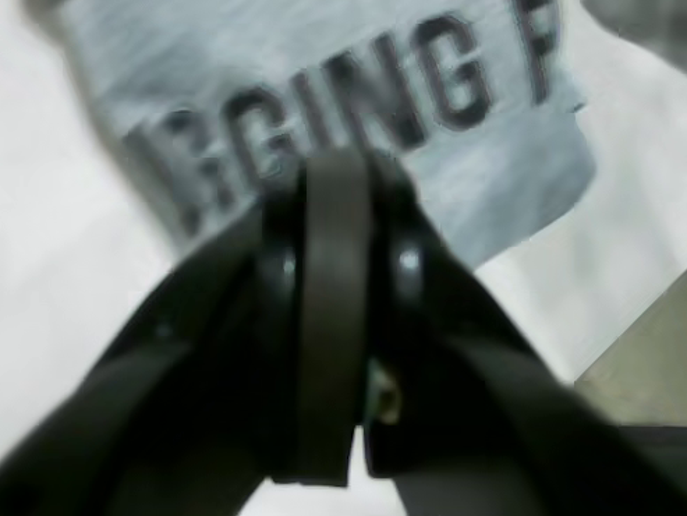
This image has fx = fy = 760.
The camera depth at the surface at (x=321, y=424) is 0.100 m.
In this image, the depth of the surface at (x=347, y=248) is roughly 0.097 m.
Straight-line distance, the surface at (x=347, y=248) to the surface at (x=225, y=124): 0.156 m.
The surface at (x=340, y=250) appears at a camera distance of 0.097 m.
Of the surface at (x=577, y=268) and the surface at (x=225, y=124), the camera is farther from the surface at (x=577, y=268).
